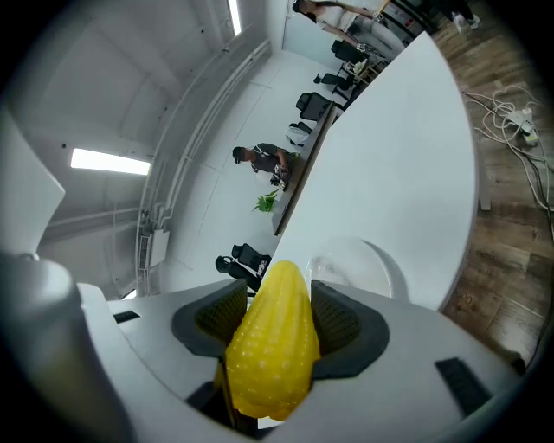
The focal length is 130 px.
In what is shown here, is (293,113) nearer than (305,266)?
No

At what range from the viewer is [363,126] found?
0.27m

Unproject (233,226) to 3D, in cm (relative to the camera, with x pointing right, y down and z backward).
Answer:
(-111.2, 20.6, -315.0)

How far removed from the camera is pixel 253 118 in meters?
2.73

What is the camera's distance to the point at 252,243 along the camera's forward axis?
10.582 feet

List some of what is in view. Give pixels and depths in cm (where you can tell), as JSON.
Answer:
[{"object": "pale plate", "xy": [368, 267], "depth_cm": 13.5}, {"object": "corn cob", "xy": [270, 347]}]

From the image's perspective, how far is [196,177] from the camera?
9.584 feet

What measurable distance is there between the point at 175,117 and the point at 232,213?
2660 millimetres

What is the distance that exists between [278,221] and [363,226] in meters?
0.88

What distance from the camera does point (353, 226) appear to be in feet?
0.67

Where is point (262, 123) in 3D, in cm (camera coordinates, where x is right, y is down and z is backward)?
(-37.3, -228.6, -275.9)

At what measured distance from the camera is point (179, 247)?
319.5 cm

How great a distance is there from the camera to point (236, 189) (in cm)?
301.7

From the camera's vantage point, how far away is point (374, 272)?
12.4cm

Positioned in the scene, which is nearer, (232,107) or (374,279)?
(374,279)

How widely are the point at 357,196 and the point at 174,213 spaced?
4.10 m

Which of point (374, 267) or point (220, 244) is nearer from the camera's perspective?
point (374, 267)

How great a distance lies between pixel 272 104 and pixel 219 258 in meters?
3.57
